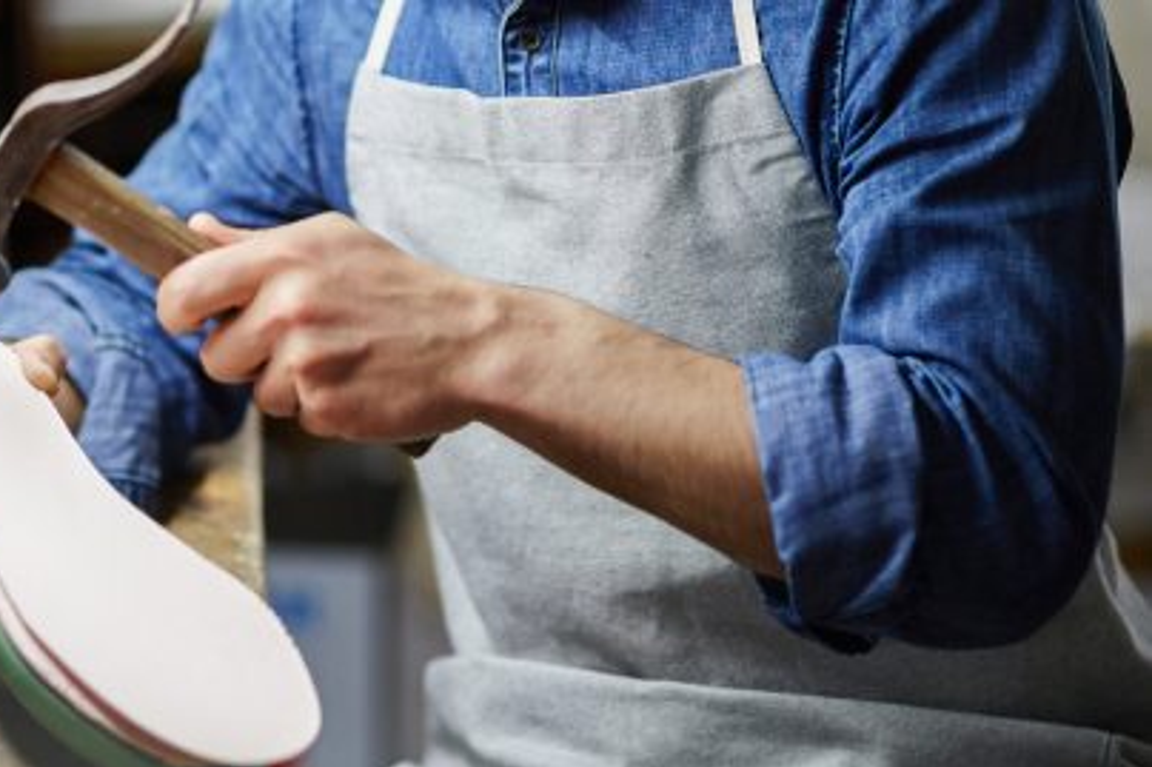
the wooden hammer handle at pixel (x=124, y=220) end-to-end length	23 cm
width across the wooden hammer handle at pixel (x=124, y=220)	3 cm
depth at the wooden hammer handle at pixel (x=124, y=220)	167 cm
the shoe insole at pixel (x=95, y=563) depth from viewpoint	158 cm
